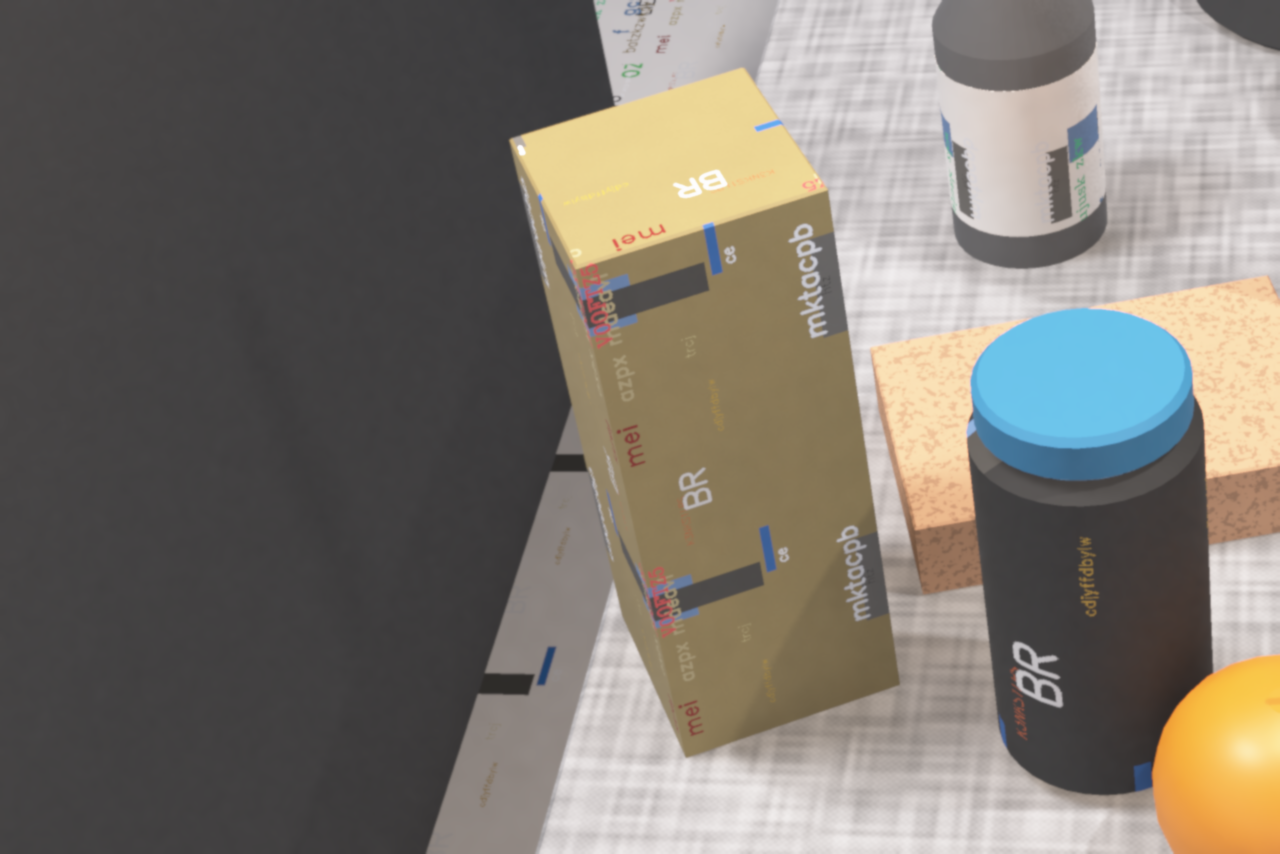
Say the depth of pixel (56,767). (in mm)

About 1153 mm from the camera.

Of the jar at (1090,542) and pixel (204,706), is the latter farther from the camera?

Yep.

Is pixel (1198,396) nearer the camera than the box at (715,403), or is it the reverse?

The box at (715,403), it seems.

In terms of distance to the camera, which is greater: pixel (157,589) or pixel (1009,181)?

Pixel (157,589) is farther.

Camera-to-pixel (664,445) range? (in mm)

Depth: 720 mm.

Does pixel (113,710) sit beyond the 2500 mm mark from the camera?

Nope.

In three-dimensional space, how far apart are the jar at (1090,542) and the box at (715,403)? (in mm)

They're about 111 mm apart.

